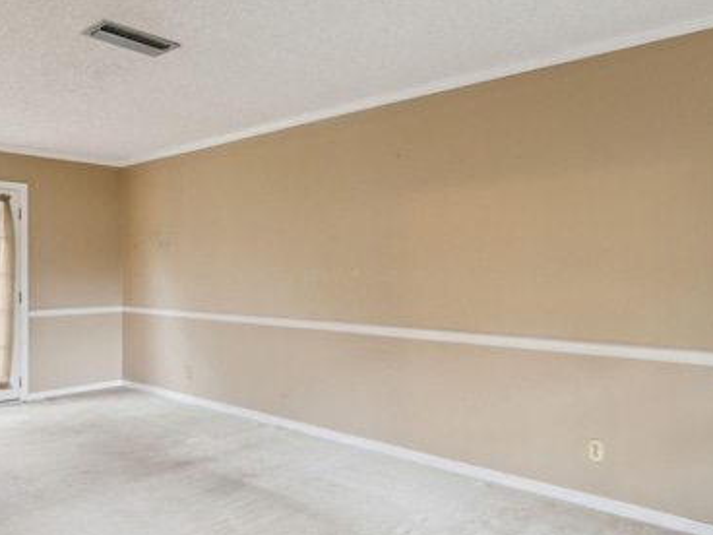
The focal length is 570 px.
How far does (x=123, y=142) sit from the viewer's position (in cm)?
570

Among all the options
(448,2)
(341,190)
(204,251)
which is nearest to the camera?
(448,2)

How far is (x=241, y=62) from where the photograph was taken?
3545 mm

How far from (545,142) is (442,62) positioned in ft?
2.61

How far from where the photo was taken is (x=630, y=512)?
2.99 meters

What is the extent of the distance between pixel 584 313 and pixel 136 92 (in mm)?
3311

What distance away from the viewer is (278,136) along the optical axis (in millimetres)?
4981

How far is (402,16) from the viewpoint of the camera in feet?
9.60

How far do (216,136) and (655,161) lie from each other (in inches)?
152

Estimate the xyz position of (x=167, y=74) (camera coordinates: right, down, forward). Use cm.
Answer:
(-120, -122, 373)

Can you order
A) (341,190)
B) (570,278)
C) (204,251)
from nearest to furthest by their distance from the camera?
(570,278) → (341,190) → (204,251)

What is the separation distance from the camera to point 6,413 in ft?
17.4

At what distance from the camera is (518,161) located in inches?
138

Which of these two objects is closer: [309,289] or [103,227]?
[309,289]

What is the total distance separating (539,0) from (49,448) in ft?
14.5

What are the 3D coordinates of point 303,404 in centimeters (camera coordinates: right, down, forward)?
(-45, 116, 470)

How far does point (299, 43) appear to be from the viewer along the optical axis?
326cm

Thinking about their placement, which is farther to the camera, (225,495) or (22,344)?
(22,344)

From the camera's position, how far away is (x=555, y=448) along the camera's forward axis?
328cm

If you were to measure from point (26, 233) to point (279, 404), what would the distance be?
327 cm

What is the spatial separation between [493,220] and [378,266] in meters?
0.97

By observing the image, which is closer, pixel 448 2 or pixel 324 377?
pixel 448 2

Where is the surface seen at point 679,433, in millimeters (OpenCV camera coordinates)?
(1685, 867, 2873)
